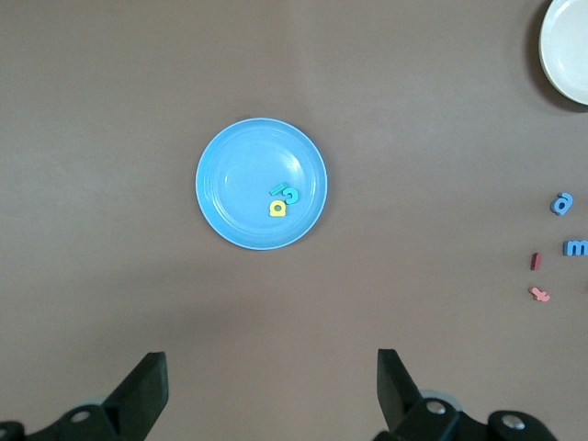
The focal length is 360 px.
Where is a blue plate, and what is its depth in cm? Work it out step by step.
Location: (230, 164)
Endpoints: (195, 184), (327, 184)
Size in pixels = 327 − 195 = 132 px
Real size ≈ 19.8 cm
Distance = focal length × real size ÷ size in pixels = 360 × 19.8 ÷ 132 = 54.0 cm
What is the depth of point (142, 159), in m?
0.55
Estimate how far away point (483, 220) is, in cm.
57.1
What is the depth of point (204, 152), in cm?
52.1
